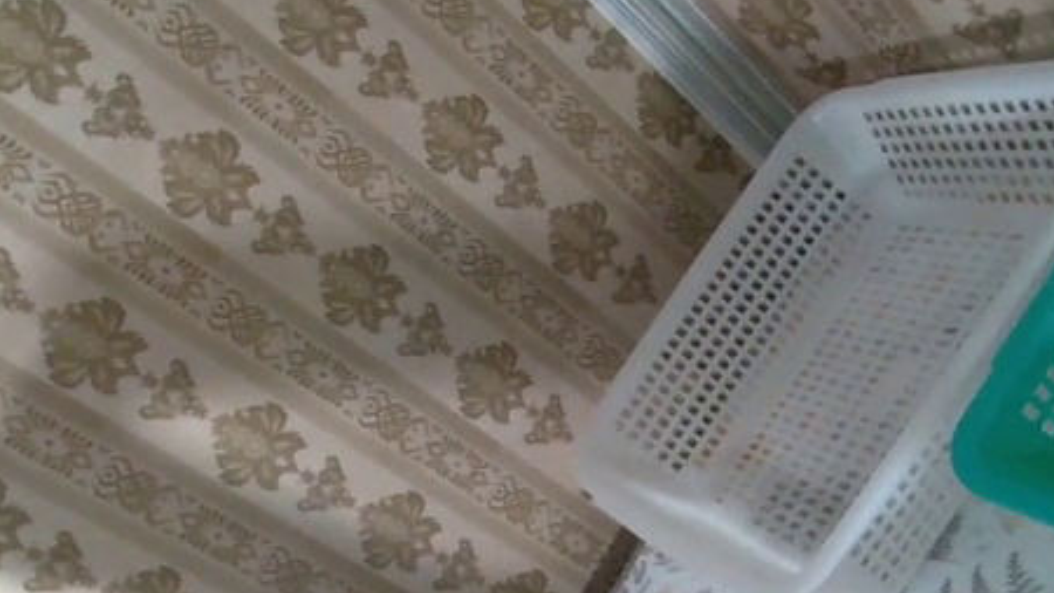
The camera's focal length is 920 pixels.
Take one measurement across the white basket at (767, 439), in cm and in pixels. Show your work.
Physical size ≈ 35.2 cm
Opposite edges: (707, 576), (1012, 67)
Size in the image = √((1012 - 707)² + (576 - 67)²) = 593 px
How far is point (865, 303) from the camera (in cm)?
67.0
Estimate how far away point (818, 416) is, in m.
0.649
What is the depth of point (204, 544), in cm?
66.7
